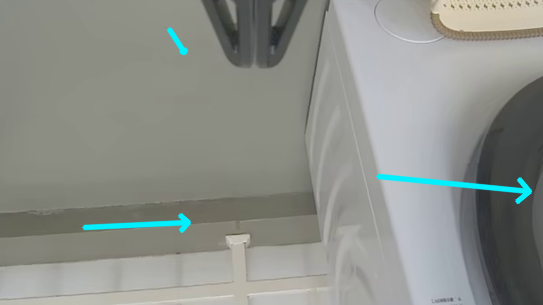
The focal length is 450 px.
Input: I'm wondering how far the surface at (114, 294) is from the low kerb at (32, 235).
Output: 27 centimetres
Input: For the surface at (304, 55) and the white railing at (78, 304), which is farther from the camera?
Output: the white railing at (78, 304)
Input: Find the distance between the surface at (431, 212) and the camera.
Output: 45 centimetres
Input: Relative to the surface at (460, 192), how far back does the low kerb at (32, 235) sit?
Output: 75 centimetres
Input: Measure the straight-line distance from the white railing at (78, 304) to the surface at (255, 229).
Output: 52 centimetres
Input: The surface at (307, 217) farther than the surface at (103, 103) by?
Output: 43 centimetres
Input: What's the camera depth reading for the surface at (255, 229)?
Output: 130 centimetres
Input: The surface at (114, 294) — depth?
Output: 125 centimetres
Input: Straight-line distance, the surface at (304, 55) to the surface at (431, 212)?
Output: 40 centimetres
